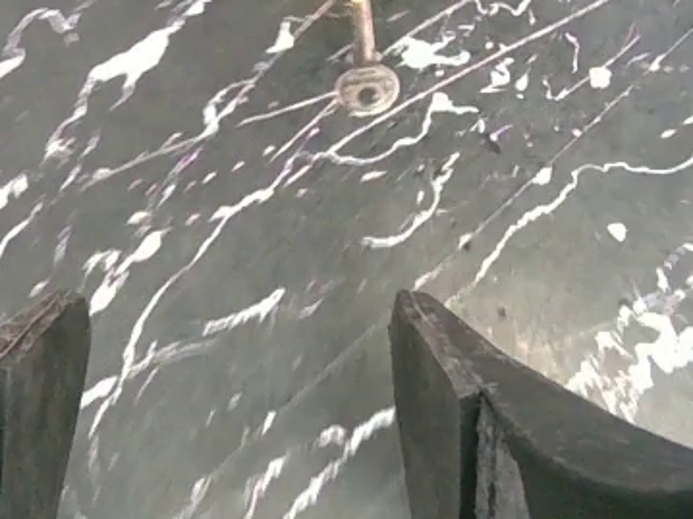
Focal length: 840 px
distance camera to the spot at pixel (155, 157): 279 millimetres
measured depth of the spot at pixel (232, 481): 256 millimetres
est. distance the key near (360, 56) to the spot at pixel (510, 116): 53 millimetres
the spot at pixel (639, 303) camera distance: 249 millimetres
